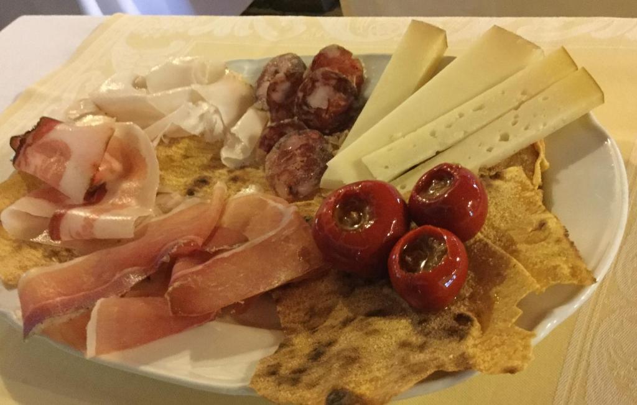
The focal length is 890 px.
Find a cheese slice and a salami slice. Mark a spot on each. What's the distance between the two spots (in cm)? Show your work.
Cheese slice: at (438, 99), depth ≈ 43.8 cm
Salami slice: at (297, 164), depth ≈ 44.8 cm
Difference in the image plane ≈ 7.7 cm
Depth difference = 44.8 - 43.8 = 1.0 cm
Straight-line distance = sqrt(difference in the image plane^2 + depth difference^2) = sqrt(7.7^2 + 1.0^2) = 7.8 cm
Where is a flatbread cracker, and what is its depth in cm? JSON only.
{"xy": [393, 335], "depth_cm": 35.0}
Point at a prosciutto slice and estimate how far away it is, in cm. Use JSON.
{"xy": [113, 264], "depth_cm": 40.9}
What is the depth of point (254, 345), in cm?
37.2
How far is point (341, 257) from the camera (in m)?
0.365
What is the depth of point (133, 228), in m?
0.426
